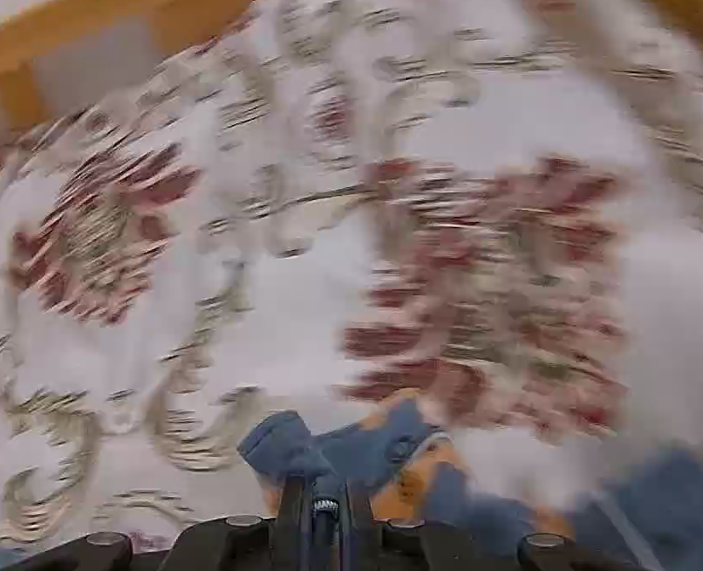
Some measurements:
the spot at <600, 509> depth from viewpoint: 7 inches
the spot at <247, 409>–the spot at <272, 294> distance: 3 inches
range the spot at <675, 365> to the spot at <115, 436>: 10 inches
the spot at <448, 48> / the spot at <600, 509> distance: 12 inches
